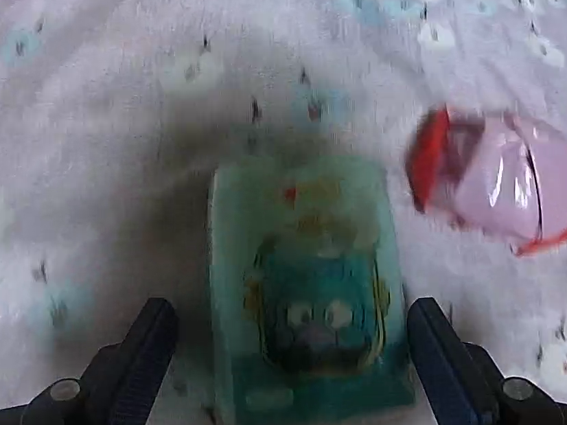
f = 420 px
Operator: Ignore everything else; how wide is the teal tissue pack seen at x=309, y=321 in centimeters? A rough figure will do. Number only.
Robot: 5
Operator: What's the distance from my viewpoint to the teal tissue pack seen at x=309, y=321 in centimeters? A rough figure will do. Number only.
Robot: 11
